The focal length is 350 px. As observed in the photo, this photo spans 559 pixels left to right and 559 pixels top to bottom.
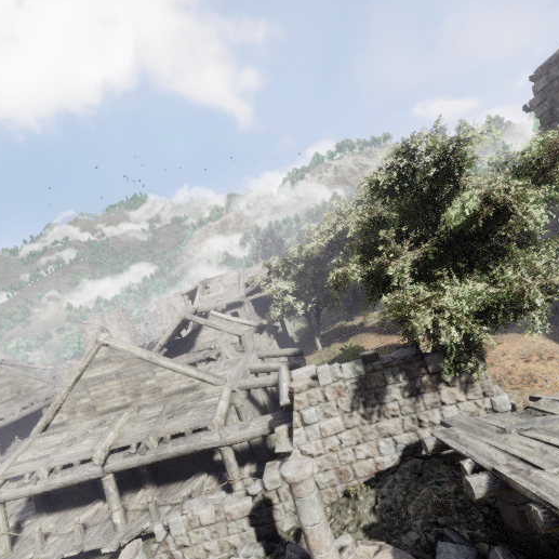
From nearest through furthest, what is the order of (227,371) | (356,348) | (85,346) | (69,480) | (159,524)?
(159,524) < (69,480) < (227,371) < (356,348) < (85,346)

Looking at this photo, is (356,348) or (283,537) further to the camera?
(356,348)

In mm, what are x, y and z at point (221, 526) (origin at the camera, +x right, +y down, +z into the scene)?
(-1514, 6362, 8472)

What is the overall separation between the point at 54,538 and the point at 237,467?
23.6 feet

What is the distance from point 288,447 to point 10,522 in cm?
1349

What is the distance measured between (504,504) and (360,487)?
3.30 metres

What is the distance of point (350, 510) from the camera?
25.7 ft

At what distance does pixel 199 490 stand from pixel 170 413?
275 centimetres

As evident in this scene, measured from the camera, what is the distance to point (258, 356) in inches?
689

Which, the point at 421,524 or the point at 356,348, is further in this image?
the point at 356,348

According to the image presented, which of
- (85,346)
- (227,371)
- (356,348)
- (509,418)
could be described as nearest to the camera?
(509,418)

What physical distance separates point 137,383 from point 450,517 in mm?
11206

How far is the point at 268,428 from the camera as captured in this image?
415 inches

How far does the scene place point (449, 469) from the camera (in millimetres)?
7970

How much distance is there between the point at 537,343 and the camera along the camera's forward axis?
41.3 ft

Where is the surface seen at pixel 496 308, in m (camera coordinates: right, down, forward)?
(4.28, 0.61, 7.07)

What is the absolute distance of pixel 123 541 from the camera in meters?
10.1

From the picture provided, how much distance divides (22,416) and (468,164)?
103 ft

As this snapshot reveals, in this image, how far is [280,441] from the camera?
8.96 metres

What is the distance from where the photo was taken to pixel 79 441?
40.1ft

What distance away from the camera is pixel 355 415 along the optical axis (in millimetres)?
8584

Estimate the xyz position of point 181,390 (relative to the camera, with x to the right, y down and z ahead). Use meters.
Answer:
(-3.90, 4.43, 13.21)

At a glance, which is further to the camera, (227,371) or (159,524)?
(227,371)
